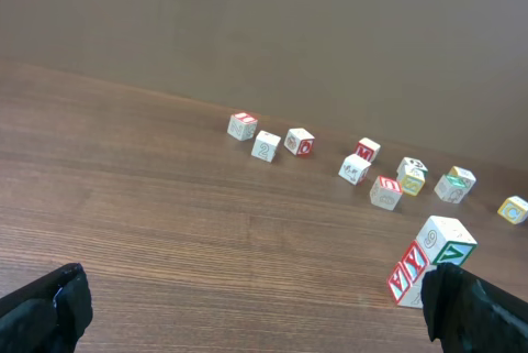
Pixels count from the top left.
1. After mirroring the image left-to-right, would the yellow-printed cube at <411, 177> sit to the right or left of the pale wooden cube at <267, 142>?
left
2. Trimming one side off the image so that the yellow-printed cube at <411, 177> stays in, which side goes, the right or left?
left
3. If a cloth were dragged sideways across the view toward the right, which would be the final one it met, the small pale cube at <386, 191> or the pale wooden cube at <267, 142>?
the small pale cube
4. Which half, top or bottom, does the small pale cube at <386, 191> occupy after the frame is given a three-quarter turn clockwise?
top
